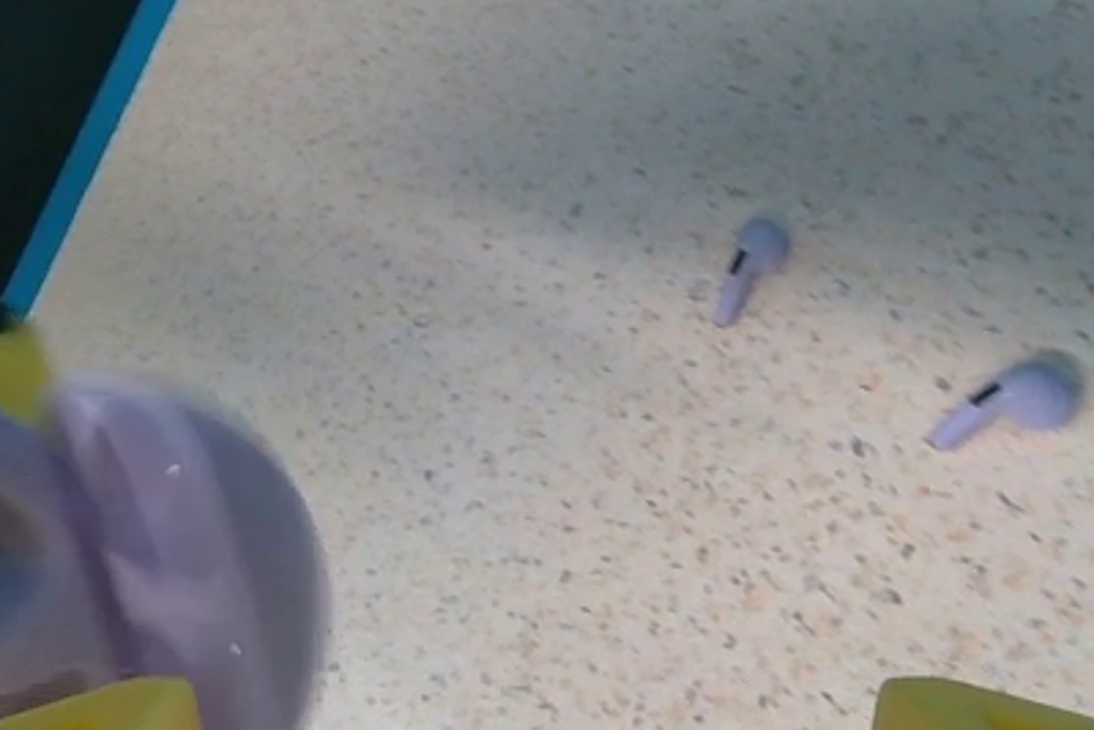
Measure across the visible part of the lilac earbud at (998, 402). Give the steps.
True size ≈ 2.9 cm
Edges: (951, 412), (1082, 385)
Size in the image = √((1082 - 951)² + (412 - 385)²) = 134 px
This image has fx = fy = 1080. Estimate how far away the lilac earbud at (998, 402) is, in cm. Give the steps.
Depth = focal length · true size / size in the image = 1080 · 2.9 / 134 = 23.4 cm
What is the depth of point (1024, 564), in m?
0.240
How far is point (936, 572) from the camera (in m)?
0.252
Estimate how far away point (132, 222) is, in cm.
59.3
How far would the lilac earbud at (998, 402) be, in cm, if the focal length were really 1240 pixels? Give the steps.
Depth = focal length · true size / size in the image = 1240 · 2.9 / 134 = 26.8 cm
